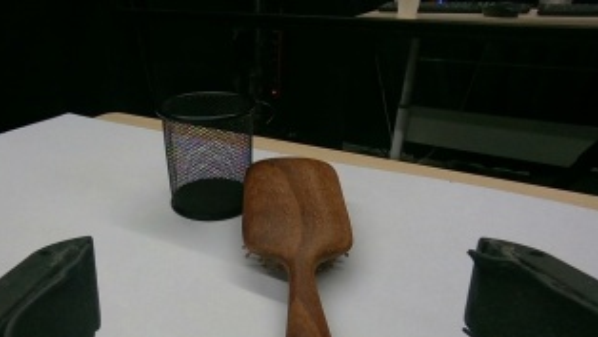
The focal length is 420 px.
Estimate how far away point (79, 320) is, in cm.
7.6
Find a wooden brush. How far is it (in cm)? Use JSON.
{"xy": [298, 233], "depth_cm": 29.4}
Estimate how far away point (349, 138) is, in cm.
205.3
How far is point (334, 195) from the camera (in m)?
0.335
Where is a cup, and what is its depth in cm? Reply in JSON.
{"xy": [208, 118], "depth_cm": 33.4}
